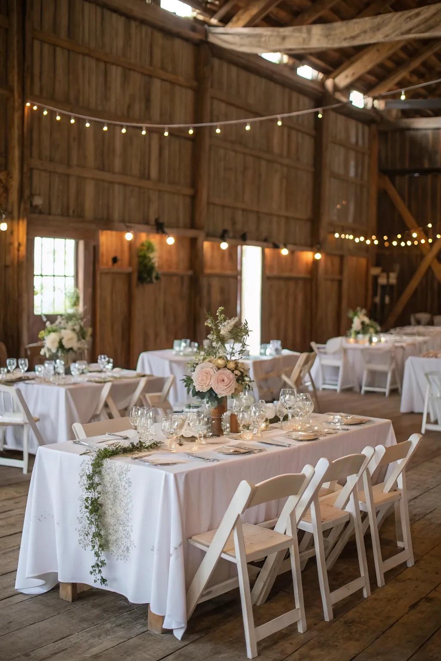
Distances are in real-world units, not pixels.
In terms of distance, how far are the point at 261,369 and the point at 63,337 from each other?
289 centimetres

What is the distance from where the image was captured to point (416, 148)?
18.0 m

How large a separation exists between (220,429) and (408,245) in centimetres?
1487

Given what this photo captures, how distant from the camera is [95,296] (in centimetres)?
1022

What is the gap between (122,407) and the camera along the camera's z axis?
6.97 meters

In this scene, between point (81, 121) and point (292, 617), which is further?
point (81, 121)

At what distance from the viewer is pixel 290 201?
14758 mm

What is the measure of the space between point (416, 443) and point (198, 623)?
156 cm

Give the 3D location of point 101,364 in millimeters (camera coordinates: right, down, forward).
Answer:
(-1167, 333, 7414)

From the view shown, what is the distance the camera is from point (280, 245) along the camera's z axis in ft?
46.7

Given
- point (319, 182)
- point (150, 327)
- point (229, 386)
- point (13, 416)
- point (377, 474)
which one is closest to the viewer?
point (229, 386)

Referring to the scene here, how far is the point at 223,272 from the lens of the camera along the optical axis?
13016mm

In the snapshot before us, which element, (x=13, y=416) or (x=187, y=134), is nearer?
(x=13, y=416)

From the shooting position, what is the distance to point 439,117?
17.4 metres

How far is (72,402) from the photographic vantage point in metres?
6.39

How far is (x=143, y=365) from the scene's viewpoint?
901 cm

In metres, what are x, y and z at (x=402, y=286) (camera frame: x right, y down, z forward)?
(4.49, -1.09, 18.64)

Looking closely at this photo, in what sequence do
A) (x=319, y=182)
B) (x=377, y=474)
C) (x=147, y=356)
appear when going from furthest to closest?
(x=319, y=182) > (x=147, y=356) > (x=377, y=474)

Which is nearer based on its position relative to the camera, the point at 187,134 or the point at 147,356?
the point at 147,356

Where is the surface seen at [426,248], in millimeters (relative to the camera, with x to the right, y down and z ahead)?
(4908, -1958, 17984)

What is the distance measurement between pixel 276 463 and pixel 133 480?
84cm

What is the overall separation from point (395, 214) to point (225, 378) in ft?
50.7

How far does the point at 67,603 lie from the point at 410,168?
16096mm
